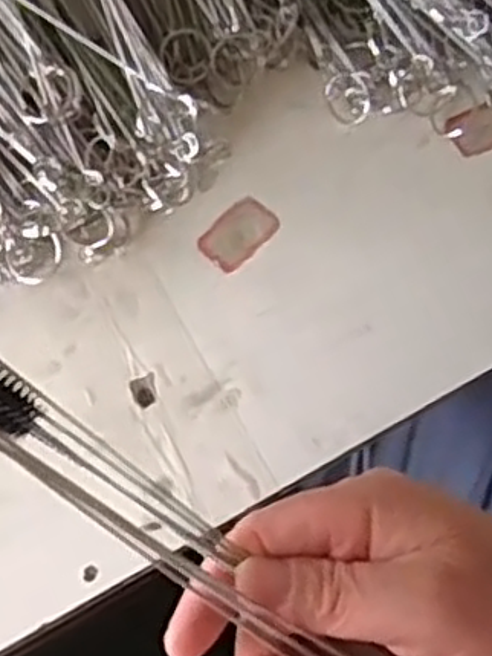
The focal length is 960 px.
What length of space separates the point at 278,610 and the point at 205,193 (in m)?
0.197

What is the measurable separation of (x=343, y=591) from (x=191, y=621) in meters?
0.050

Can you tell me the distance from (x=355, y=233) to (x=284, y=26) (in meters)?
0.101

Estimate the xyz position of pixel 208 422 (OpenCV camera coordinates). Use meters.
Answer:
(-0.016, 0.039, 0.401)

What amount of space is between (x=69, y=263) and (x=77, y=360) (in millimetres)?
44

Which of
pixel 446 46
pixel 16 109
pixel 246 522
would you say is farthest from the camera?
pixel 446 46

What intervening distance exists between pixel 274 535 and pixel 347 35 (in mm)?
249

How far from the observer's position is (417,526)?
31.7 centimetres

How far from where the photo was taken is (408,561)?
12.11 inches

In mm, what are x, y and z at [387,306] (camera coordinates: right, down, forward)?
(62, -10, 424)

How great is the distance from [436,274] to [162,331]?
12.4 cm

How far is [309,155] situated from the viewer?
1.463 ft

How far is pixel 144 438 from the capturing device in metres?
0.397

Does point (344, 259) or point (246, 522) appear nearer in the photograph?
point (246, 522)

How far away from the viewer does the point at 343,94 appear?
0.452m

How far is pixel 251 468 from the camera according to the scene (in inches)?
15.53

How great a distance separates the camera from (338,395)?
1.334ft

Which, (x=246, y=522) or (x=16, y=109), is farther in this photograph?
(x=16, y=109)

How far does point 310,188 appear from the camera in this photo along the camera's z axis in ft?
1.445

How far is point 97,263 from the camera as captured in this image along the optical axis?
42.0 cm

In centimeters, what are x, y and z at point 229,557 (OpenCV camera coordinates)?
(-0.5, 7.5, 32.5)

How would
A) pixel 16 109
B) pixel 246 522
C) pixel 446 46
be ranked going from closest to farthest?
pixel 246 522 < pixel 16 109 < pixel 446 46

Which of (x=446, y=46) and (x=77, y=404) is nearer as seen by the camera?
(x=77, y=404)
